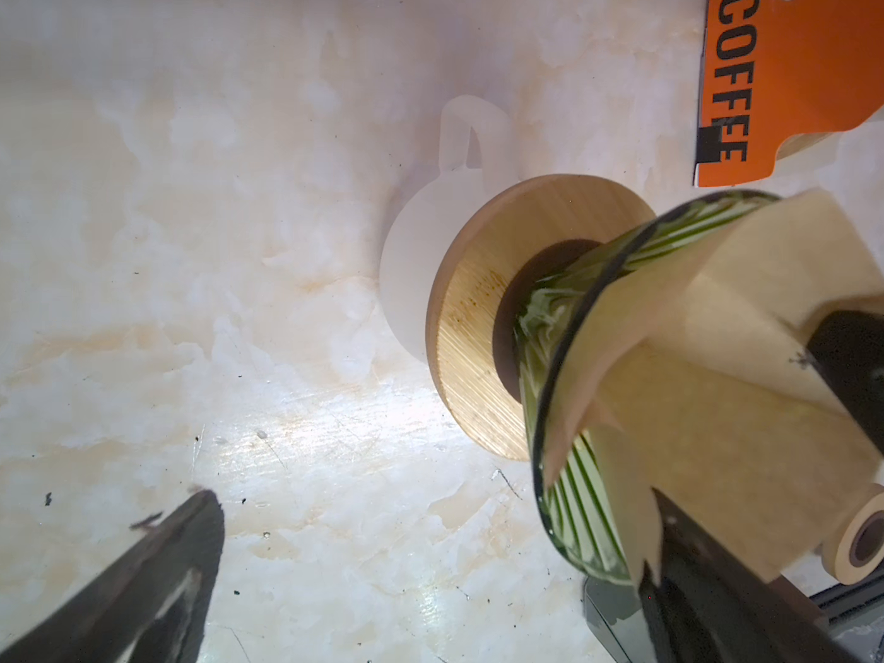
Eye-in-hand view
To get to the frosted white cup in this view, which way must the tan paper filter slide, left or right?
left
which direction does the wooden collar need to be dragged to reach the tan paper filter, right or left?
right
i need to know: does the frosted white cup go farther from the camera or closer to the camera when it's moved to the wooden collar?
closer
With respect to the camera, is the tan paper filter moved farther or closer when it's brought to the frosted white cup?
farther
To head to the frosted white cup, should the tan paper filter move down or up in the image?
up
